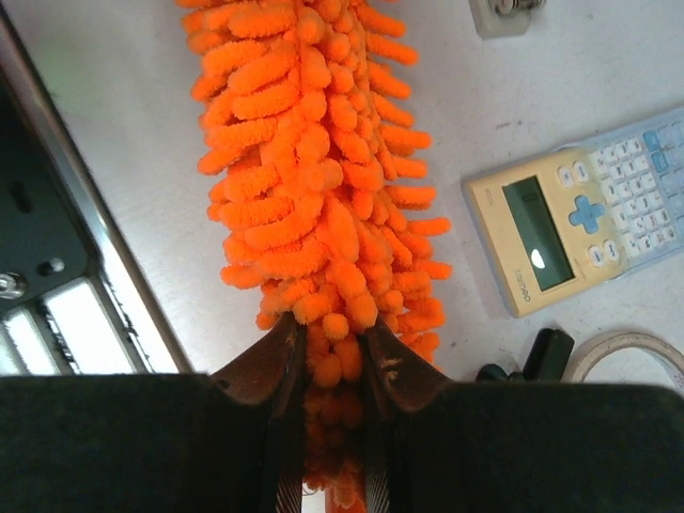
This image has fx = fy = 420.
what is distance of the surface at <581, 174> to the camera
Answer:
Maybe 23.1 cm.
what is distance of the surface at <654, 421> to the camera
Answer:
Maybe 3.3 cm.
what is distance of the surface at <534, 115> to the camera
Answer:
Maybe 25.0 cm.
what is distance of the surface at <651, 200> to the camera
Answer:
Maybe 23.8 cm.
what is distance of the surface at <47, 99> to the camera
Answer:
Maybe 20.9 cm.
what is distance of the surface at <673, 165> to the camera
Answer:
Maybe 24.2 cm.
